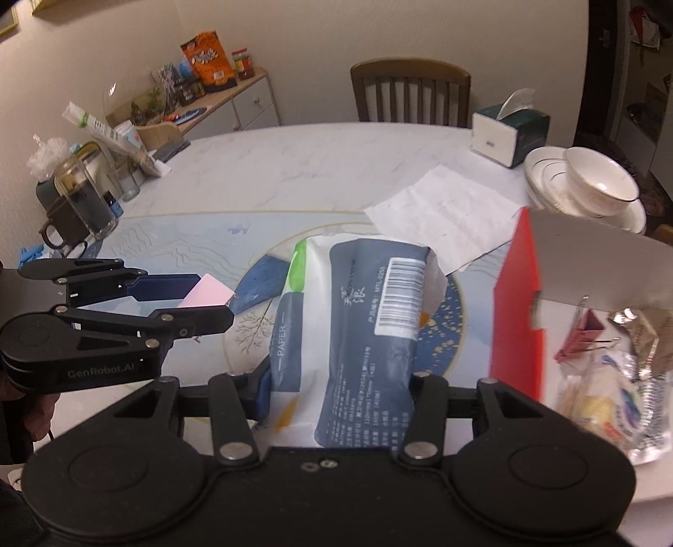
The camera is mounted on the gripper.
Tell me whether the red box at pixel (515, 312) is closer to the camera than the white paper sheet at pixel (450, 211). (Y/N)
Y.

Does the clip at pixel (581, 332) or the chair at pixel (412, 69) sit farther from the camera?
The chair.

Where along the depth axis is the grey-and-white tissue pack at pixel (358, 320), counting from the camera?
10.2 centimeters.

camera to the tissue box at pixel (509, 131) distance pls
37.5 centimeters.

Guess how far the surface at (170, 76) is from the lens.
91.6 centimeters.

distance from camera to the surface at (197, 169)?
58.4 centimeters.

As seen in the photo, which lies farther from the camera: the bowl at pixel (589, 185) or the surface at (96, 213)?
The surface at (96, 213).

